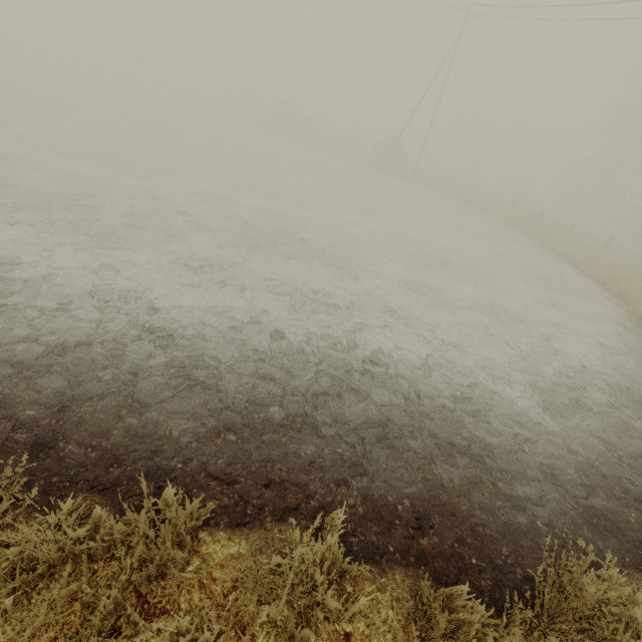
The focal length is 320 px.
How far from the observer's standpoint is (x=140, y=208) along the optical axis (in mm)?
8250

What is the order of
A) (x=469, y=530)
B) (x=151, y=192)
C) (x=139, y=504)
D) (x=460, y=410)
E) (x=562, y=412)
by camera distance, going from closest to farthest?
(x=139, y=504) < (x=469, y=530) < (x=460, y=410) < (x=562, y=412) < (x=151, y=192)

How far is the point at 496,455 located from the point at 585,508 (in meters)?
1.02

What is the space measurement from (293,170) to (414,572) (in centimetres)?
2074

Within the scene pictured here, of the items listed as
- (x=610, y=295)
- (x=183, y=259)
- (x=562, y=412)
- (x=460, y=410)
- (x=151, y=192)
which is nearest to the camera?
(x=460, y=410)

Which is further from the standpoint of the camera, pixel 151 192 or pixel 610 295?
pixel 610 295

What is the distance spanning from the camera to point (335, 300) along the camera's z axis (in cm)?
667

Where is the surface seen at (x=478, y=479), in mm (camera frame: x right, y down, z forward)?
(1807, 1819, 3672)

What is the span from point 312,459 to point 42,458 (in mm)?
2352

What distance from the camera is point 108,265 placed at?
559 centimetres

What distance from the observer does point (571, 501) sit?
375cm

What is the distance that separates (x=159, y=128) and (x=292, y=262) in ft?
63.1

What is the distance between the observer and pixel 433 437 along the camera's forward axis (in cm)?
405

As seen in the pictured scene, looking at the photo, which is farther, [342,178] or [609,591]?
[342,178]

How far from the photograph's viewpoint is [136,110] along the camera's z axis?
2525 cm

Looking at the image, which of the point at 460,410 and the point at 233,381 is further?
the point at 460,410

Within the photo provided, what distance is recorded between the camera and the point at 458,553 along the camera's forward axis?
2910mm

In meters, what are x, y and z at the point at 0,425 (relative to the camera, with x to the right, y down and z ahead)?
(-2.83, 0.93, 2.83)

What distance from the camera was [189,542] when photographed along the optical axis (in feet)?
7.70

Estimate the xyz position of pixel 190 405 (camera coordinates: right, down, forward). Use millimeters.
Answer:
(-1434, 928, 3516)

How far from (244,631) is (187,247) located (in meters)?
6.56
